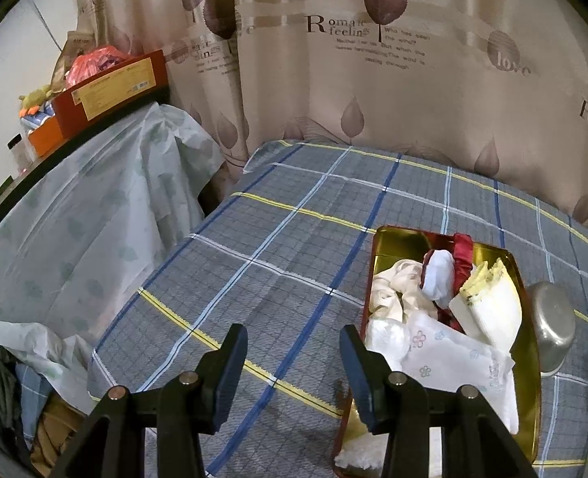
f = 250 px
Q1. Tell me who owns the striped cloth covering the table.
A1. The photo can't show who owns the striped tablecloth.

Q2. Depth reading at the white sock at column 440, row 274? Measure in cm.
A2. 17.2 centimetres

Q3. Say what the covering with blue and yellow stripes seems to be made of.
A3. It seems to be made of woven fabric.

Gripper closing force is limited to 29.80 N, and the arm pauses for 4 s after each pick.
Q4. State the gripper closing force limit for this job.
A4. The gripper closing force is limited to 29.80 N.

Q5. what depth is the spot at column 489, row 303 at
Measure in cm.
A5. 13.5 centimetres

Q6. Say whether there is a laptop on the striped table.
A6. No, there isn't.

